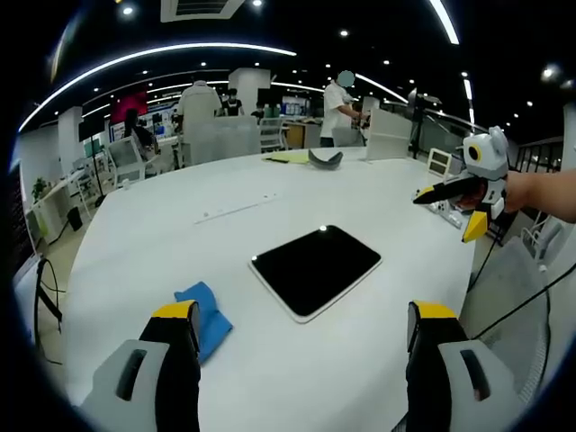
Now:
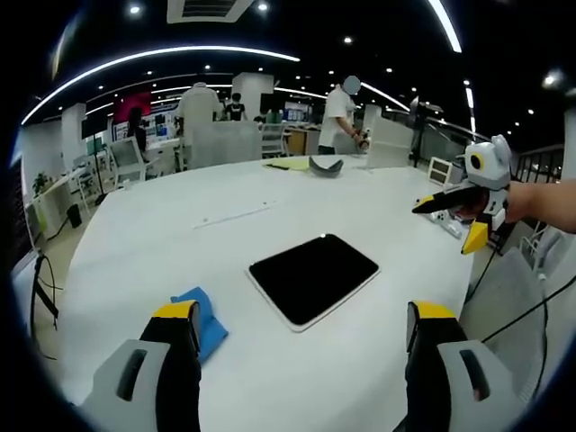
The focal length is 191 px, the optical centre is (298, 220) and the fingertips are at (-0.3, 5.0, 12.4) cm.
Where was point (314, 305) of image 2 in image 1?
[318, 296]
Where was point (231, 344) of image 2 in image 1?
[235, 338]
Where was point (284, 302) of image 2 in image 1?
[288, 294]
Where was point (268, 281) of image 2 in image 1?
[272, 273]
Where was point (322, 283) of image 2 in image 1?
[325, 274]
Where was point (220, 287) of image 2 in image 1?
[223, 281]
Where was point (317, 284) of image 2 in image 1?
[320, 275]
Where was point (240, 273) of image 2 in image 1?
[243, 266]
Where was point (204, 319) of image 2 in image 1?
[208, 313]
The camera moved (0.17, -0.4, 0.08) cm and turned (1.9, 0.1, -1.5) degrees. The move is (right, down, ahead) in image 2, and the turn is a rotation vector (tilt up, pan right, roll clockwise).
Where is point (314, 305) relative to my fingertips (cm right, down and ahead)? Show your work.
Same point in image 1: (318, 296)
Lens distortion: small
Without the rotation = (318, 296) rotated by (-1.9, -0.1, 1.5) degrees = (316, 304)
Parallax in x = 316 - 314 = 2 px, too small to triangulate
Estimated depth: about 28.5 cm
Right of the camera: about 2.5 cm
Down from the camera: about 13.7 cm
Offset = (right, down, depth) - fingertips = (2.5, 13.7, 28.5) - (-0.3, 5.0, 12.4) = (2.8, 8.7, 16.1) cm
Between the fingers? no
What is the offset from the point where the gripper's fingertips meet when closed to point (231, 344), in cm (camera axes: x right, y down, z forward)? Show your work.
Same point in image 1: (235, 338)
Lens distortion: too large to triangulate
Estimated depth: about 21.5 cm
Right of the camera: about -9.5 cm
Down from the camera: about 17.5 cm
Offset = (right, down, depth) - fingertips = (-9.5, 17.5, 21.5) - (-0.3, 5.0, 12.4) = (-9.2, 12.5, 9.1) cm
Between the fingers? no
